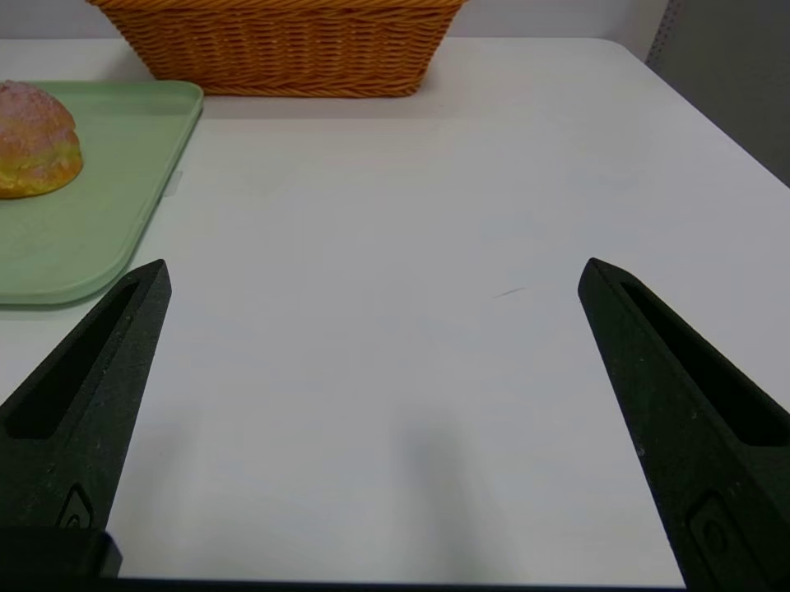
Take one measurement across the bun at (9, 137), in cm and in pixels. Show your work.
Actual size ≈ 6.7 cm
Opposite edges: (2, 82), (18, 198)
Apparent size = √((18 − 2)² + (198 − 82)²) = 117 px
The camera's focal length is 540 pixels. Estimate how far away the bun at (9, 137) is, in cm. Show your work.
Depth = focal length × actual size ÷ apparent size = 540 × 6.7 ÷ 117 = 30.9 cm
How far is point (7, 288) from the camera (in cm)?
27.0
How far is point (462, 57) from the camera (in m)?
0.521
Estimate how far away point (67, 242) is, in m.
0.298
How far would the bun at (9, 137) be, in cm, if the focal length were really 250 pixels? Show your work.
Depth = focal length × actual size ÷ apparent size = 250 × 6.7 ÷ 117 = 14.3 cm
